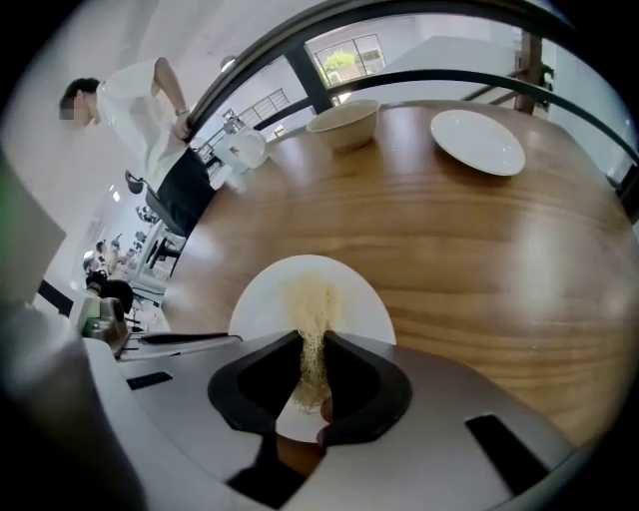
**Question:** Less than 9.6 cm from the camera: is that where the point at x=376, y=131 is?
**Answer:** No.

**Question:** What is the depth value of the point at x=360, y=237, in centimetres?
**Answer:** It's roughly 13.4 cm from the lens.

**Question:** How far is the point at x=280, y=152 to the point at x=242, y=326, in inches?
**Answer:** ~14.7 in

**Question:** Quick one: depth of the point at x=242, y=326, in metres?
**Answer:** 0.135 m.

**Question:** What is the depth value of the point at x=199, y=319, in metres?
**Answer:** I'd estimate 0.192 m.

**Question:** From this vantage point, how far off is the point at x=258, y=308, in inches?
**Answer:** Roughly 5.5 in.

